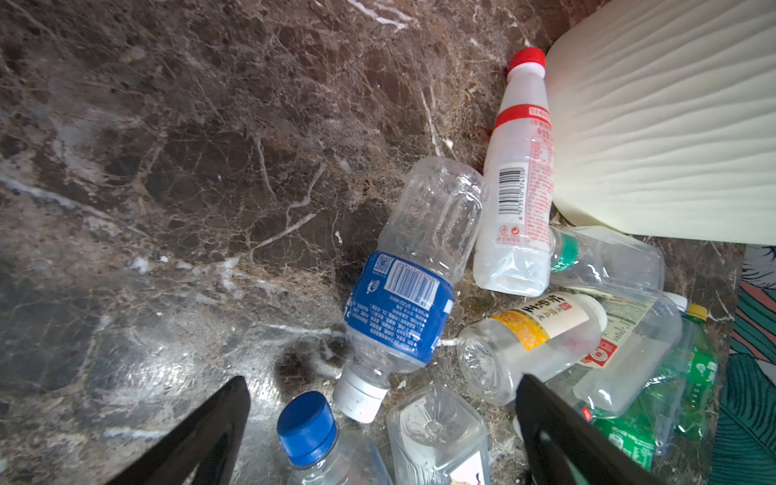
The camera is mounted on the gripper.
Q1. State whether the blue-label bottle at (403, 302) appears left or right of the gripper.
A1. right

Q2. From the tips of the fingers, how far forward along the approach axis is the blue-label bottle at (403, 302)? Round it.
A2. 6 cm

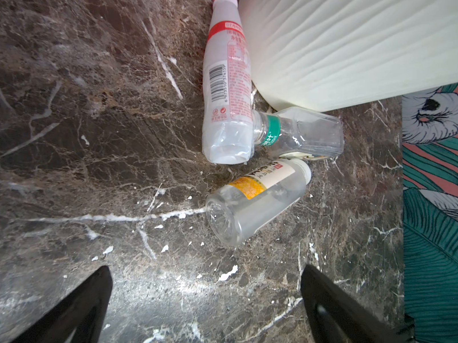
Q3. State whether the white-capped bottle at (256, 201) appears left or right of the gripper.
A3. right

Q4. From the tips of the fingers, how far forward along the approach axis is the white-capped bottle at (256, 201)? Round it.
A4. 10 cm

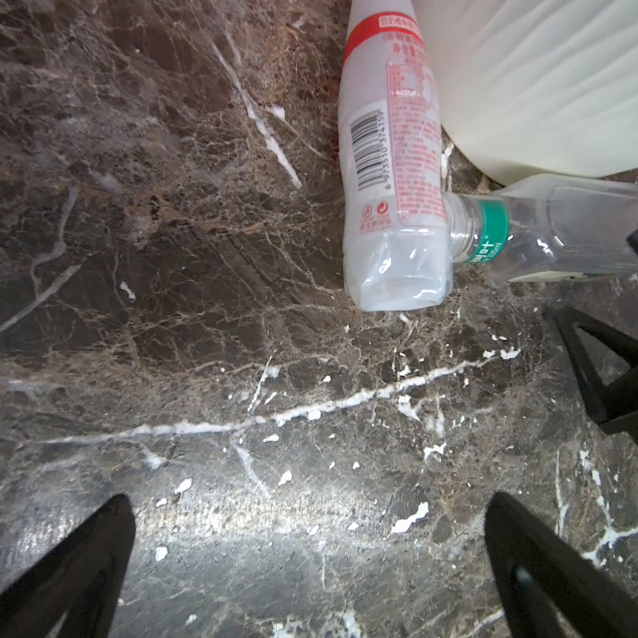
Q5. State whether the red-capped bottle at (392, 167) appears left or right of the gripper.
A5. right

Q6. From the tips of the fingers, how far forward along the approach axis is the red-capped bottle at (392, 167)? Round it.
A6. 12 cm

